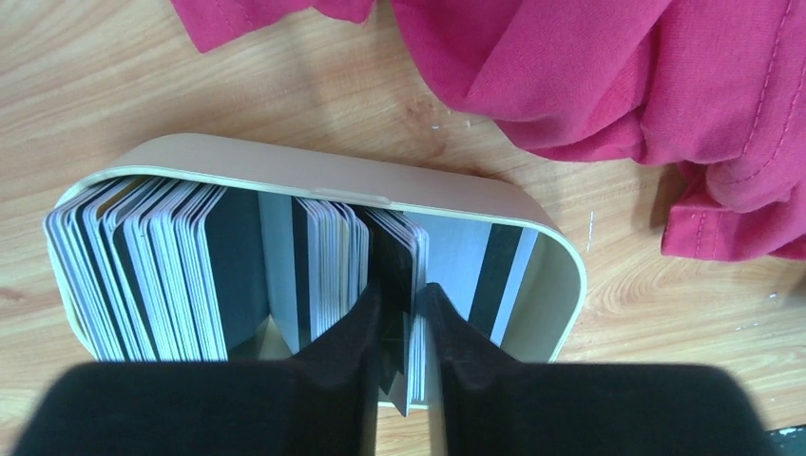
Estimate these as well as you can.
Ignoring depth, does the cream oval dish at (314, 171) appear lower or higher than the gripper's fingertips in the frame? In the frame, the cream oval dish at (314, 171) appears higher than the gripper's fingertips.
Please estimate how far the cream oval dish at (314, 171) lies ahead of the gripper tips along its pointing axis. About 0.9 in along the axis.
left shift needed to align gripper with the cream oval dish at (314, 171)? Yes.
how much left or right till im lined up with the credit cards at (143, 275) About 3.1 in left.
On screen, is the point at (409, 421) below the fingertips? Yes.
